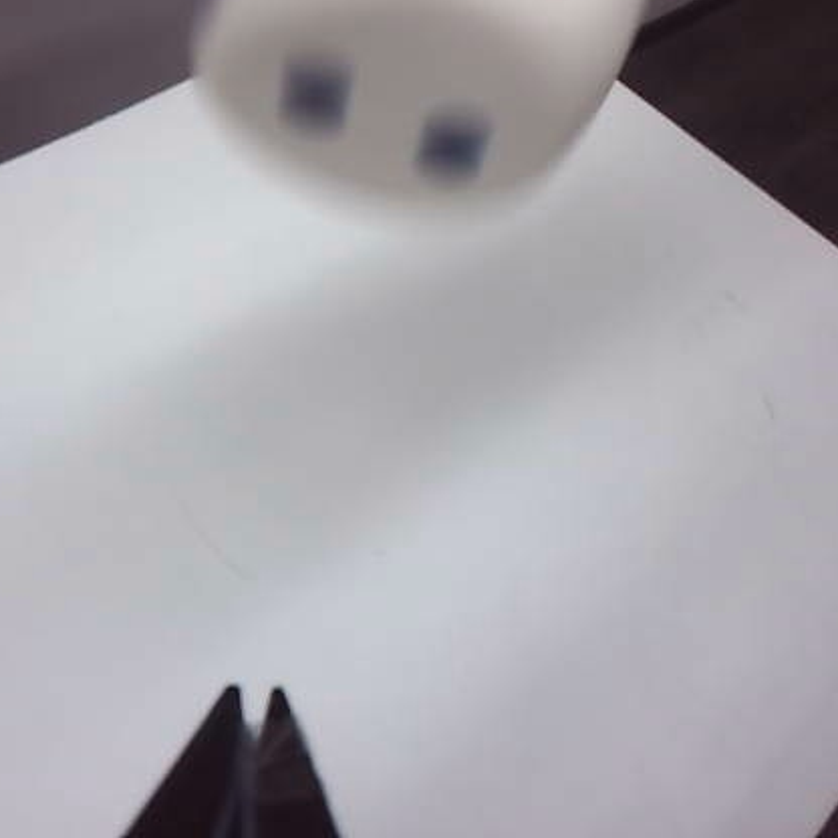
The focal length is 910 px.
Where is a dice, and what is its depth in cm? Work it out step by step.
Location: (413, 37)
Edge pixels: (198, 35), (629, 42)
Span in the image = sqrt((629 - 198)^2 + (42 - 35)^2) = 431 px
Physical span ≈ 8.4 cm
Depth = focal length * physical span / span in the image = 910 * 8.4 / 431 = 17.7 cm
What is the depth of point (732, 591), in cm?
37.3
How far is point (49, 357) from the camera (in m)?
0.386
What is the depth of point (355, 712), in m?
0.322
